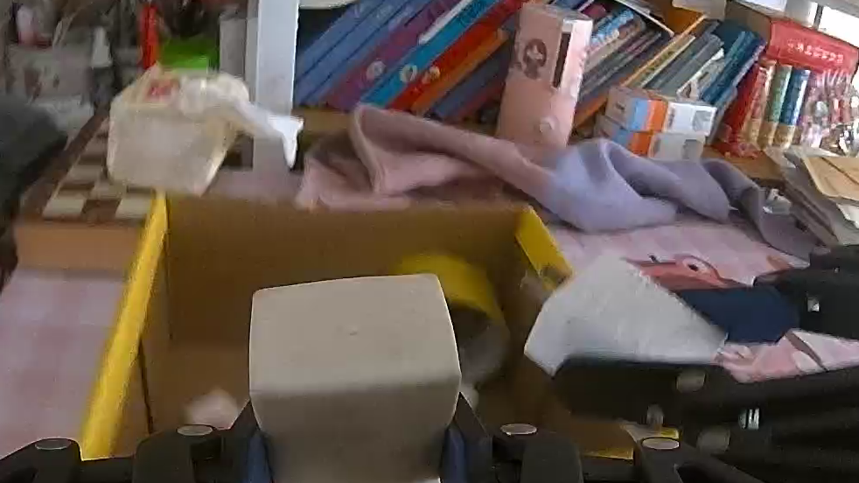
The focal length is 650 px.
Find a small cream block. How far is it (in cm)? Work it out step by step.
Location: (352, 364)
Endpoints: (253, 405), (458, 388)
Apparent span = sqrt((458 - 253)^2 + (405 - 388)^2) = 206 px
Real span ≈ 3.4 cm
Distance from the camera = focal length * real span / apparent span = 650 * 3.4 / 206 = 10.7 cm
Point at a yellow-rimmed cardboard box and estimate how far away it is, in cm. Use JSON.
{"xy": [207, 340], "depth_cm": 43.0}
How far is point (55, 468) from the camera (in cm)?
8.3
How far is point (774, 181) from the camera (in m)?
0.781
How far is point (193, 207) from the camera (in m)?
0.383
